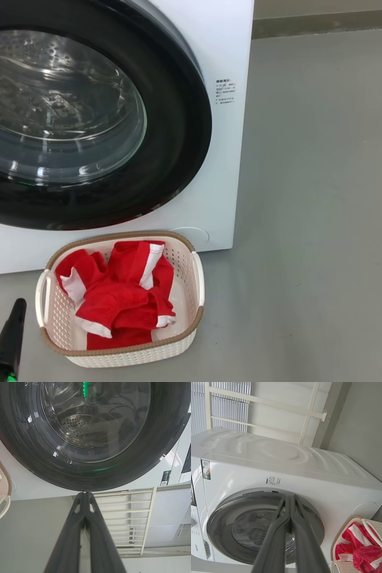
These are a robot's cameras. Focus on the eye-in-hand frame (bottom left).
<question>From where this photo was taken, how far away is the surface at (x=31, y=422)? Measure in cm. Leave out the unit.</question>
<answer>35.2</answer>
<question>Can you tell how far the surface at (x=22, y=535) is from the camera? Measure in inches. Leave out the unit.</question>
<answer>26.7</answer>
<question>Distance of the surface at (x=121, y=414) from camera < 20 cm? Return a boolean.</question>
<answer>false</answer>
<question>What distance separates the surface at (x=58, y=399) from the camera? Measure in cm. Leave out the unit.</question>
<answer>36.7</answer>
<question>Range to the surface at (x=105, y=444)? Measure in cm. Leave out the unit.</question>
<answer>41.4</answer>
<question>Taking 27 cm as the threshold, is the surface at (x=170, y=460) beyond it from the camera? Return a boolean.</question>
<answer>true</answer>
